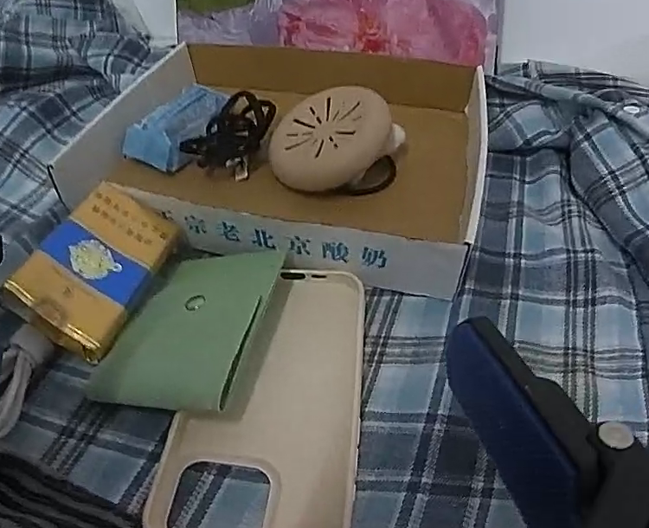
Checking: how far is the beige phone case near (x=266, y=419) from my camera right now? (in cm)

About 21.3 cm from the camera.

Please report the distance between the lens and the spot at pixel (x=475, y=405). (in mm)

Estimated at 106 mm.

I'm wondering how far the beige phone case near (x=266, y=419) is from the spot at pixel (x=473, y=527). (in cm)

Around 9.5 cm.

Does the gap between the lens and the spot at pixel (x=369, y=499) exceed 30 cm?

No

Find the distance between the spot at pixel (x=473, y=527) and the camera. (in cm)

I'd say 17.8 cm.

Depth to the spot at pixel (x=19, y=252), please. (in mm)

Depth: 265 mm.

